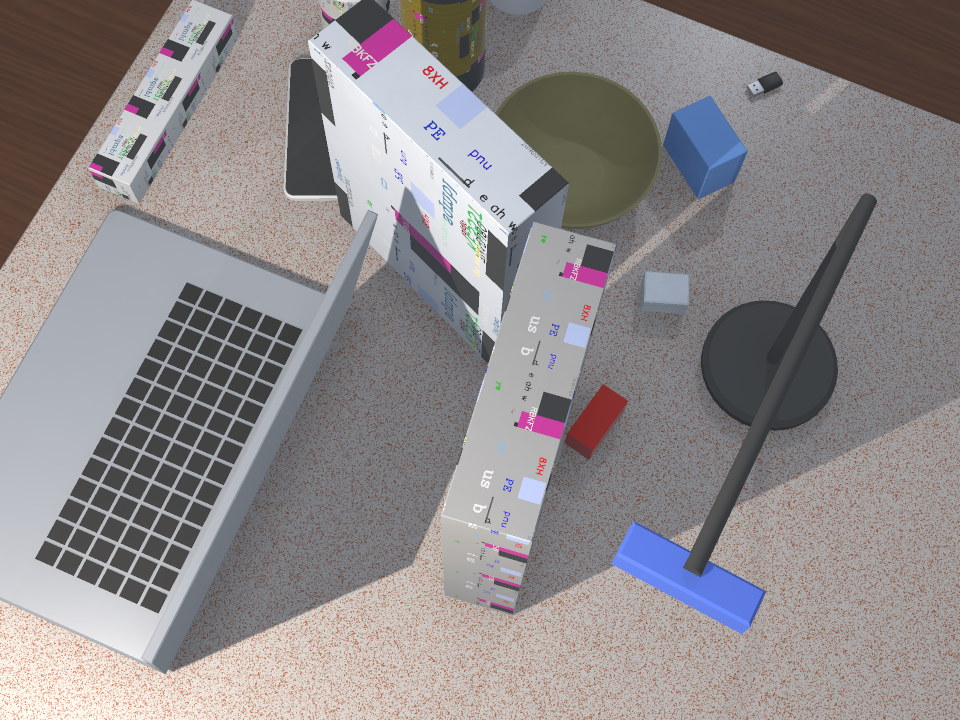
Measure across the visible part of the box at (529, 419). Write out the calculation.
True size: about 5.6 cm
Edges: (476, 404), (564, 429)
Apparent size = sqrt((564 - 476)^2 + (429 - 404)^2) = 91 px
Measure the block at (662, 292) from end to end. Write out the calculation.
True size: about 4.1 cm
Edges: (641, 291), (688, 294)
Apparent size = sqrt((688 - 641)^2 + (294 - 291)^2) = 47 px
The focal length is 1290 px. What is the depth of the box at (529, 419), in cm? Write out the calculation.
Depth = focal length * true size / apparent size = 1290 * 5.6 / 91 = 79.4 cm
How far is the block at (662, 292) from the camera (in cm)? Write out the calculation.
Depth = focal length * true size / apparent size = 1290 * 4.1 / 47 = 112.5 cm
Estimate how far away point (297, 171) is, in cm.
116.2
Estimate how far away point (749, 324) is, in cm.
110.9
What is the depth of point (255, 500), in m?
1.067
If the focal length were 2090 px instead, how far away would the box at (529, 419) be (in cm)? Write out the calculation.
Depth = focal length * true size / apparent size = 2090 * 5.6 / 91 = 128.6 cm
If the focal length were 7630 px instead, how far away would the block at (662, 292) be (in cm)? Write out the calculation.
Depth = focal length * true size / apparent size = 7630 * 4.1 / 47 = 665.6 cm
